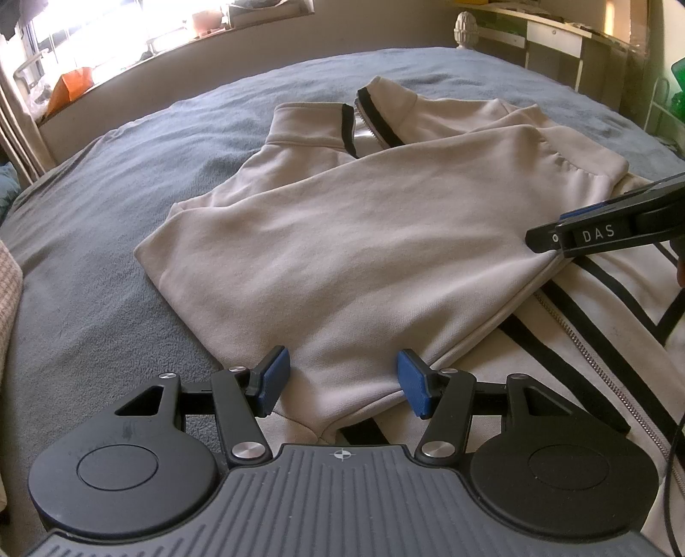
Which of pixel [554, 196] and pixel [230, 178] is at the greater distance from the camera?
Pixel [230, 178]
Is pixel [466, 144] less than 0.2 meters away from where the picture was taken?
No
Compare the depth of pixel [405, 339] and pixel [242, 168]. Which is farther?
Pixel [242, 168]
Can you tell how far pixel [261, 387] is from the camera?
Approximately 0.10 meters
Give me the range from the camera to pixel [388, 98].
Approximately 0.32 meters
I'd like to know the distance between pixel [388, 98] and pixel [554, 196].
Approximately 0.21 meters
